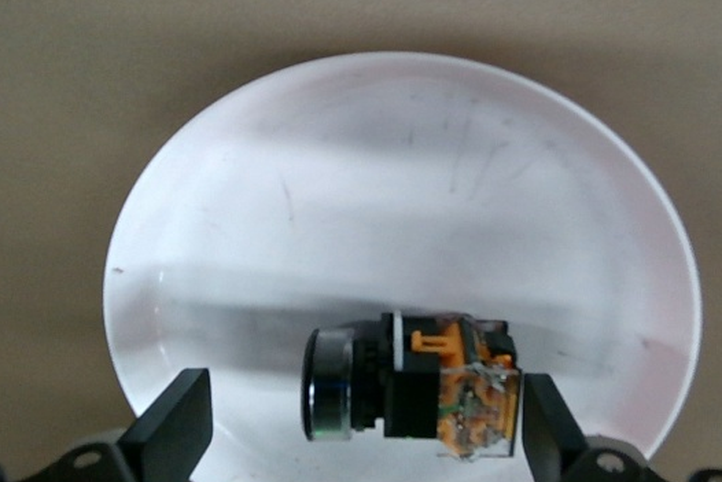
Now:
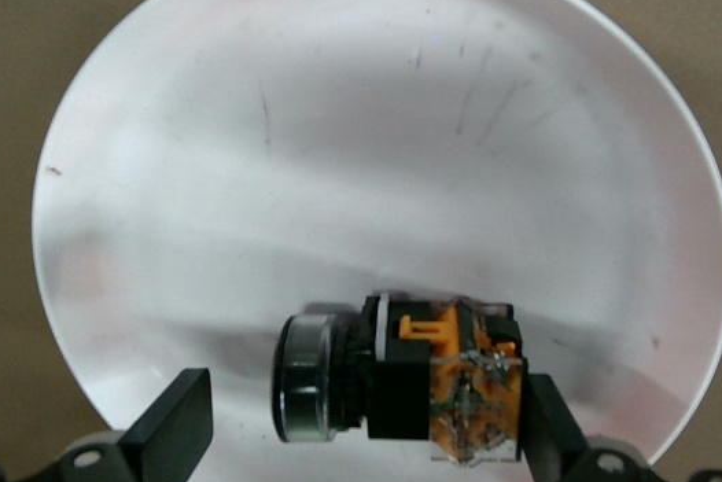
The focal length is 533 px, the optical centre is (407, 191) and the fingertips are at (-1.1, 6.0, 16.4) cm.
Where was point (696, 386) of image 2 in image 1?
[683, 379]
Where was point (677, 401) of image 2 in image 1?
[668, 393]
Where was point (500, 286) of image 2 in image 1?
[497, 305]
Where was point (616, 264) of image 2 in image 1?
[598, 280]
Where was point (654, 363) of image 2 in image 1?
[644, 360]
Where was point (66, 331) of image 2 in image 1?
[128, 374]
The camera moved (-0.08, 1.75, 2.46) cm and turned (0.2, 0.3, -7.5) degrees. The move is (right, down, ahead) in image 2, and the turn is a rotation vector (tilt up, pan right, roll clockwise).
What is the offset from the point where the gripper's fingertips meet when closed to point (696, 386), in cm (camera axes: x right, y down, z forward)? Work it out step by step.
Match in image 1: (683, 379)
Lens distortion: small
With the camera's turn undone = (683, 379) rotated by (-0.2, -0.3, 7.5) degrees = (653, 415)
Disparity in x = 653 - 696 = -43 px
Pixels from centre = 653 - 407 = 246 px
Depth = (focal length * move right - pixels from centre * move ahead) / disparity = (533 * (-0.08) - 246 * 2.46) / (-43) = (-42.64 - 605.16) / (-43) = -647.8 / (-43) = 15.1 cm
Right of the camera = (x - centre x) * depth / focal length = (696 - 407) * 15.1 / 533 = 8.2 cm
Down from the camera = (y - centre y) * depth / focal length = (386 - 191) * 15.1 / 533 = 5.5 cm
From the fingertips = (right, down, depth) - fingertips = (8.2, 5.5, 15.1) - (-1.1, 6.0, 16.4) = (9.3, -0.5, -1.3) cm
Between the fingers? no
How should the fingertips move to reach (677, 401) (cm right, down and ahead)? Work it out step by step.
Match in image 1: (668, 393)
Lens distortion: small
With the camera's turn undone = (668, 393) rotated by (-0.2, -0.3, 7.5) degrees = (636, 427)
Disparity in x = 636 - 677 = -41 px
Pixels from centre = 636 - 407 = 229 px
Depth = (focal length * move right - pixels from centre * move ahead) / disparity = (533 * (-0.08) - 229 * 2.46) / (-41) = (-42.64 - 563.34) / (-41) = -605.98 / (-41) = 14.8 cm
Right of the camera = (x - centre x) * depth / focal length = (677 - 407) * 14.8 / 533 = 7.5 cm
Down from the camera = (y - centre y) * depth / focal length = (401 - 191) * 14.8 / 533 = 5.8 cm
From the fingertips = (right, down, depth) - fingertips = (7.5, 5.8, 14.8) - (-1.1, 6.0, 16.4) = (8.6, -0.2, -1.6) cm
Between the fingers? no
